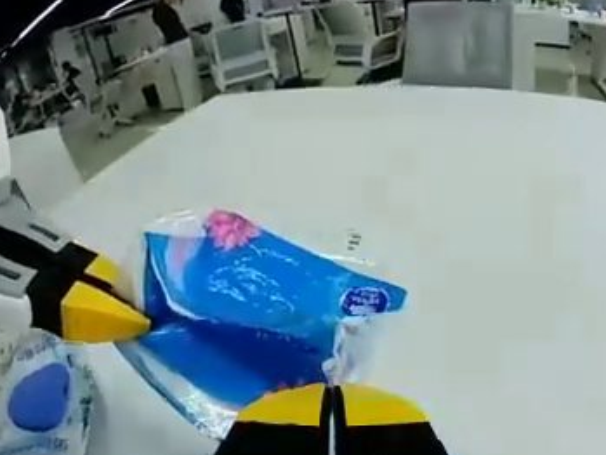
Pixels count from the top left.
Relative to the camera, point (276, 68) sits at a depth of 117.7 inches.
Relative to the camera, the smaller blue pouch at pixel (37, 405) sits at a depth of 9.6 inches.
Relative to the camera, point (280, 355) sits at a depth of 6.0 inches.
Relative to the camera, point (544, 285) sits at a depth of 11.4 inches.
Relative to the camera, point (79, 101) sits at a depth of 169.5 inches.
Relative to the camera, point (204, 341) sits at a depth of 6.4 inches.
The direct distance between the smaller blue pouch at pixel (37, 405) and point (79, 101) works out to 212.2 inches.
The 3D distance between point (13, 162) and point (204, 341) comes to 88.3 inches.
